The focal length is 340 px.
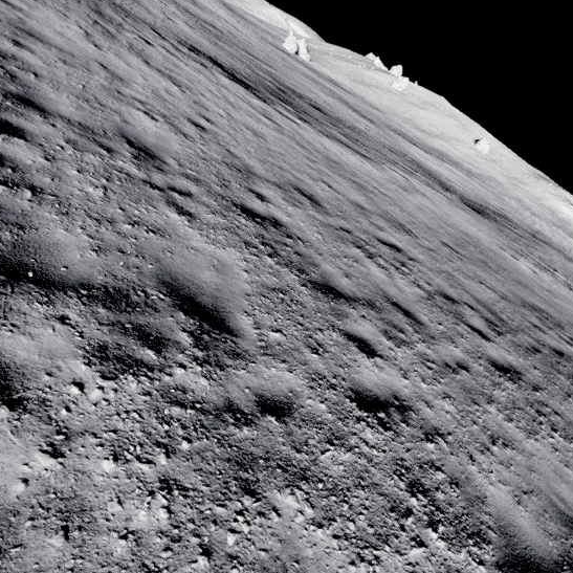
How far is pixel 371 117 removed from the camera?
1764 inches

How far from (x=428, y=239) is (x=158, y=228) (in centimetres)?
975

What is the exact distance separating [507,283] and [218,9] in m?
61.3

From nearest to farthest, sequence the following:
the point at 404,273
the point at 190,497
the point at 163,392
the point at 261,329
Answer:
the point at 190,497 → the point at 163,392 → the point at 261,329 → the point at 404,273

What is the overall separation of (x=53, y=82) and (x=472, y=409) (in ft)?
31.2

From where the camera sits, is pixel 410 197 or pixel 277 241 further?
pixel 410 197

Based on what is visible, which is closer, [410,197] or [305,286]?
[305,286]

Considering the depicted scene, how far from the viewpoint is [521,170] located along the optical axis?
73.7 metres

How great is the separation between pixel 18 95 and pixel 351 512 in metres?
7.59

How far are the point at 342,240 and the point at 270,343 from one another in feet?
14.1

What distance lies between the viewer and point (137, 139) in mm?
6626

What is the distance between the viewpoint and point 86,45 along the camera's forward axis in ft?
31.7

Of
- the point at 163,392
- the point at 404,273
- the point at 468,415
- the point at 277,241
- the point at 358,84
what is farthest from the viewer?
the point at 358,84

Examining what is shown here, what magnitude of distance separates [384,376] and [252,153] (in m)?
7.33

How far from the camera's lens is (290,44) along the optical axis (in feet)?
205

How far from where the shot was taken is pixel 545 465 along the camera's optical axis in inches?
185

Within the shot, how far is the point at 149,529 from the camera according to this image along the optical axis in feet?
7.19

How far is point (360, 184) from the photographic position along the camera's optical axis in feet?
42.8

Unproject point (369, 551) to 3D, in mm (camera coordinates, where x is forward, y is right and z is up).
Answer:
(2688, 688, -2196)

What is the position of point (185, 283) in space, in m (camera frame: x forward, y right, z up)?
(4.17, -1.22, 0.03)

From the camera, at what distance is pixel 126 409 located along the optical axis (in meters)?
2.71

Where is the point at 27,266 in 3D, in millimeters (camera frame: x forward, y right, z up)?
(3311, -2444, 185)
